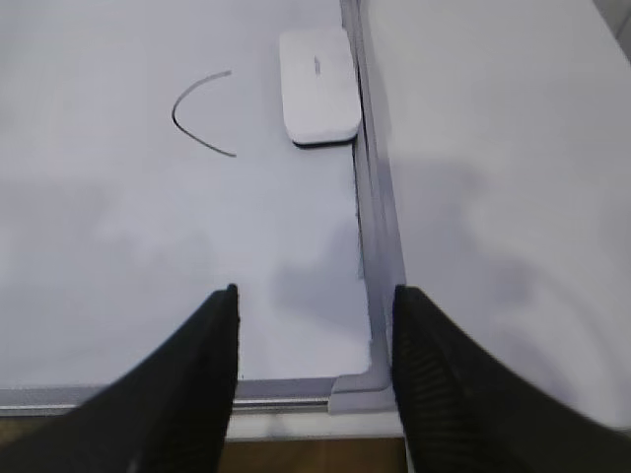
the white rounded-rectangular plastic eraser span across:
6.0 cm
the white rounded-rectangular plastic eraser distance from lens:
39.5 cm
